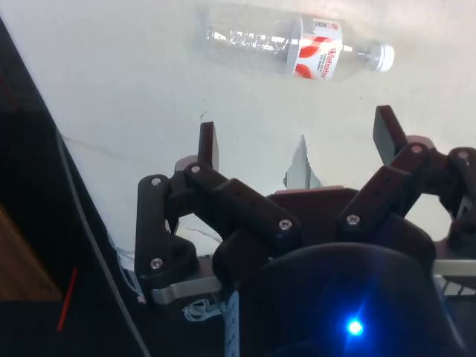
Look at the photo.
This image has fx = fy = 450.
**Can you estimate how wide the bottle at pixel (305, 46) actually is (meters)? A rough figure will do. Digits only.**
0.07

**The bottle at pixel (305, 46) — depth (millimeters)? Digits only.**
518

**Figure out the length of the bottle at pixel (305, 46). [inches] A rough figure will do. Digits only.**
9

